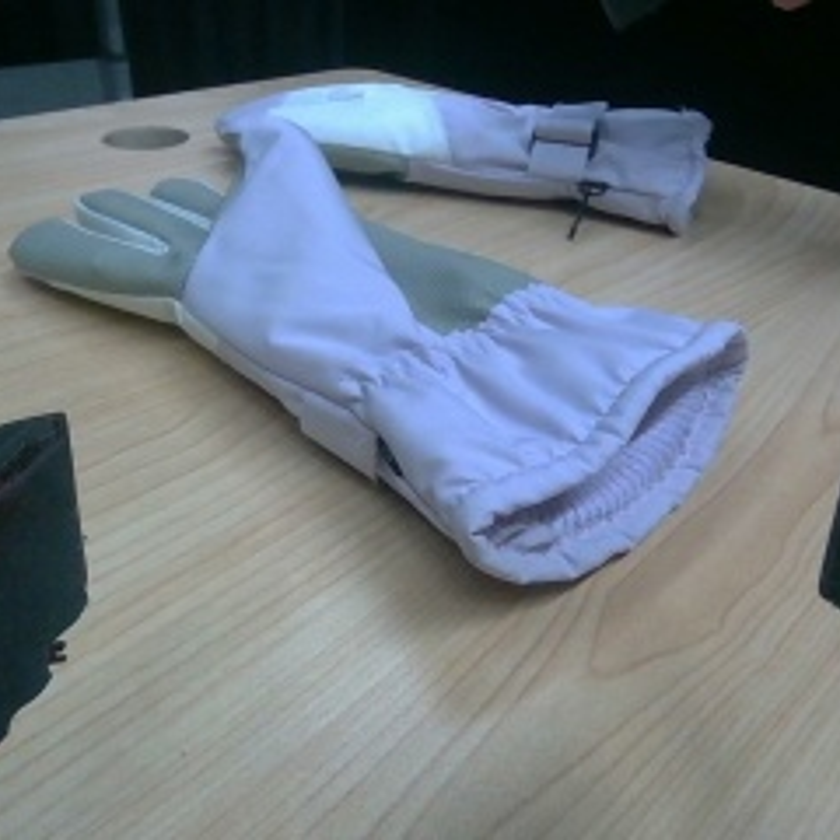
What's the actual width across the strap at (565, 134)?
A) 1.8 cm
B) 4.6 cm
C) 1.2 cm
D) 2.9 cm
D)
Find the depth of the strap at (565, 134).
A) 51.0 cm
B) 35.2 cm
B)
